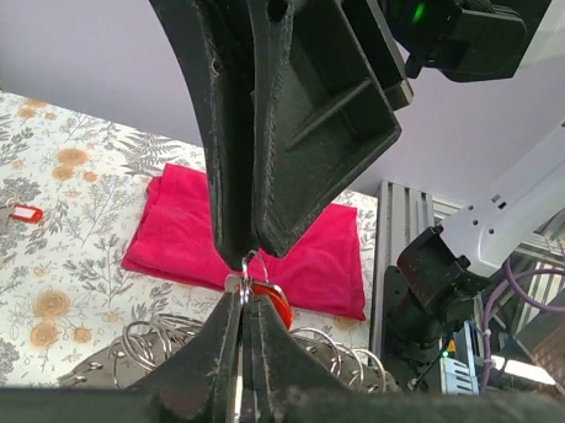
<question>From the camera's point of view, how much farther is the spot at [238, 55] than the spot at [297, 220] in millimetres? Use a full sentence.</question>
<answer>From the viewpoint, the spot at [238, 55] is farther than the spot at [297, 220] by approximately 29 millimetres.</answer>
<question>From the camera's point of view, how much farther is the spot at [453, 117] than the spot at [223, 65] in millimetres? Use a full sentence.</question>
<answer>From the viewpoint, the spot at [453, 117] is farther than the spot at [223, 65] by approximately 599 millimetres.</answer>
<question>From the camera's point of view, how much farther is the spot at [172, 300] than the spot at [159, 346] in millimetres? Use a full sentence.</question>
<answer>From the viewpoint, the spot at [172, 300] is farther than the spot at [159, 346] by approximately 74 millimetres.</answer>
<question>Compute the depth of the spot at [430, 11] in camera coordinates. Report lengths in millimetres. Use a full sentence.</question>
<answer>The z-distance from the camera to the spot at [430, 11] is 263 millimetres.</answer>
<question>What is the Euclidean distance between the spot at [159, 346] and the spot at [297, 220] in millimetres? Use a full sentence.</question>
<answer>The real-world distance between the spot at [159, 346] and the spot at [297, 220] is approximately 385 millimetres.</answer>
<question>Checking: how far is the spot at [430, 11] from the spot at [223, 65] in millimetres? Use a full sentence.</question>
<answer>The Euclidean distance from the spot at [430, 11] to the spot at [223, 65] measures 141 millimetres.</answer>
<question>How far apart are the spot at [238, 55] and the spot at [453, 117] in real space, point to point in millimetres? Use a full sentence.</question>
<answer>The vector from the spot at [238, 55] to the spot at [453, 117] has a length of 663 millimetres.</answer>
